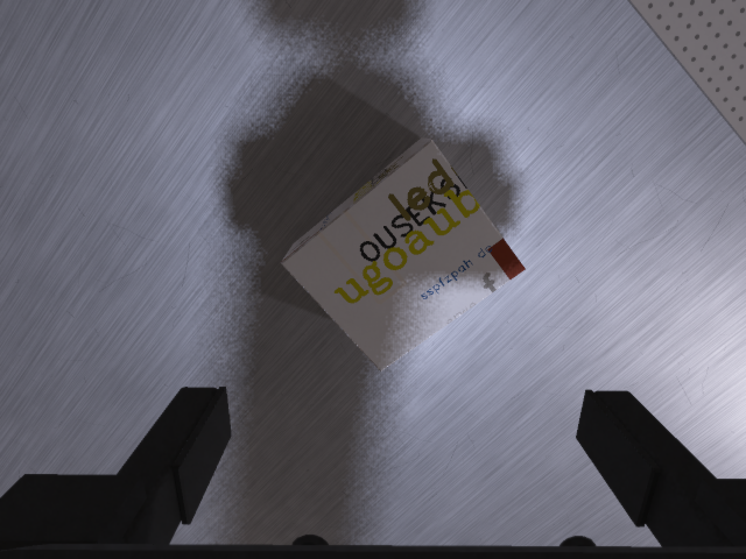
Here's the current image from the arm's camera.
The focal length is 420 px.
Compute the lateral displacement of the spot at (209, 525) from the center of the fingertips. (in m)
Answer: Left by 0.122 metres.
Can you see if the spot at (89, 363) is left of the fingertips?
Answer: Yes.
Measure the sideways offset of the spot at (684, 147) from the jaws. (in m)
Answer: Right by 0.150 metres.
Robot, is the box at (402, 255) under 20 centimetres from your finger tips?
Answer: Yes.
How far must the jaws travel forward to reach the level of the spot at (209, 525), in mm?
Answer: 131 millimetres.
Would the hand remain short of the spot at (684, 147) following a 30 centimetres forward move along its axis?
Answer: No.
